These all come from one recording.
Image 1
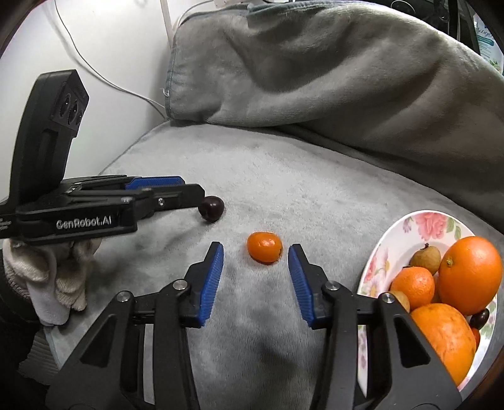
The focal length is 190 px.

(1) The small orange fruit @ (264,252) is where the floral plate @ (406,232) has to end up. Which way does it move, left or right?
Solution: left
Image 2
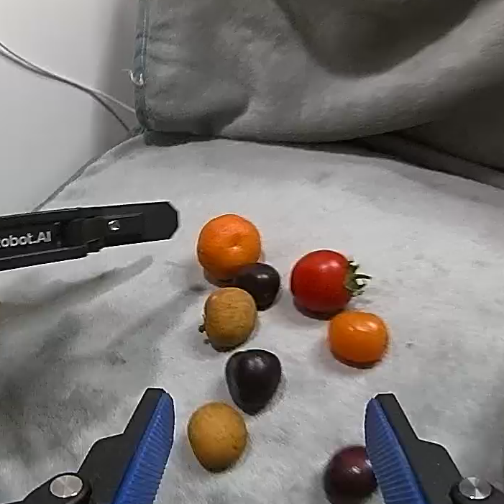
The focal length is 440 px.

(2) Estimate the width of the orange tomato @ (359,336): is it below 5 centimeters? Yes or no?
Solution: yes
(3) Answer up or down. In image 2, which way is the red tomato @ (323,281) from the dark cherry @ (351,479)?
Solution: up
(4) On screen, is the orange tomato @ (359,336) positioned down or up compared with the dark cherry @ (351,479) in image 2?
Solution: up
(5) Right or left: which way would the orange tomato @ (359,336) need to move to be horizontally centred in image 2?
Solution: left
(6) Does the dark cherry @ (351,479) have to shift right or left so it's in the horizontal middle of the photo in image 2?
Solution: left
